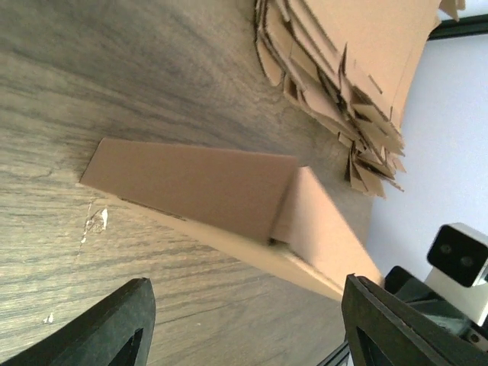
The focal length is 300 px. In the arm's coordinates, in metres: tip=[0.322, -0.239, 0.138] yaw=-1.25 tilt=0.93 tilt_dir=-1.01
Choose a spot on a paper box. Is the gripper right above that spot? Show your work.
Paper box: at (255, 206)
Where the gripper would land: (74, 216)
Gap right in the picture ~ 0.013 m
Gap up in the picture ~ 0.024 m
Picture right, in the arm's axes = (cos(yaw), sin(yaw)) = (cos(-1.25), sin(-1.25)) = (0.315, -0.949)
Picture up, in the arm's axes = (-sin(yaw), cos(yaw)) = (0.949, 0.315)
Move = gap right * picture right + gap up * picture up = 0.013 * (0.315, -0.949) + 0.024 * (0.949, 0.315) = (0.027, -0.005) m
Goal = tip + move = (0.322, -0.239) + (0.027, -0.005) = (0.349, -0.244) m
Distance to move = sqrt(0.027**2 + (-0.005)**2) = 0.027 m
Lined up (within 0.02 m)? 0.027 >= 0.02, so no
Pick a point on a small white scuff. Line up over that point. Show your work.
Small white scuff: at (48, 320)
Where the gripper would land: (74, 216)
Gap right in the picture ~ -0.022 m
Gap up in the picture ~ -0.058 m
Picture right, in the arm's axes = (cos(yaw), sin(yaw)) = (cos(-1.25), sin(-1.25)) = (0.315, -0.949)
Picture up, in the arm's axes = (-sin(yaw), cos(yaw)) = (0.949, 0.315)
Move = gap right * picture right + gap up * picture up = -0.022 * (0.315, -0.949) + (-0.058) * (0.949, 0.315) = (-0.062, 0.003) m
Goal = tip + move = (0.322, -0.239) + (-0.062, 0.003) = (0.260, -0.236) m
Distance to move = sqrt((-0.062)**2 + 0.003**2) = 0.062 m
Already lined up (within 0.02 m)? 0.062 >= 0.02, so no
